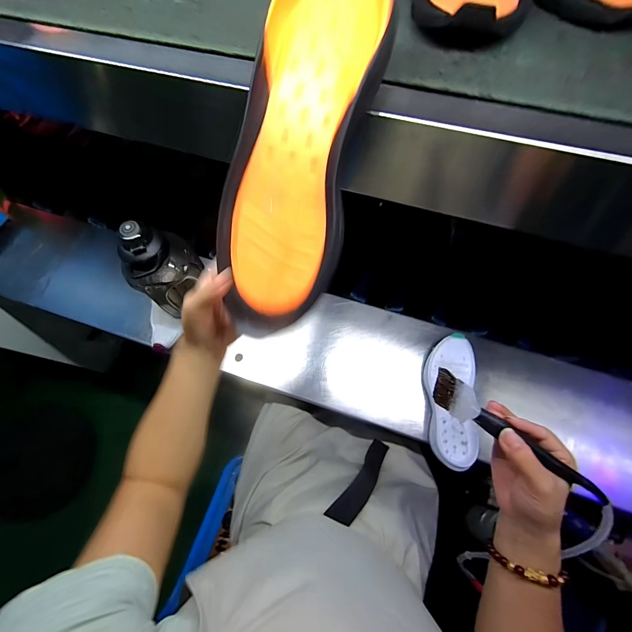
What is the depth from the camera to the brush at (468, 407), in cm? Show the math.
Opposite edges: (436, 377), (603, 505)
True size parallel to the image plane ≈ 20.1 cm
Apparent size = √((603 - 436)² + (505 - 377)²) = 210 px
Focal length ≈ 290 px
Distance from the camera = focal length · true size / apparent size = 290 · 20.1 / 210 = 27.8 cm
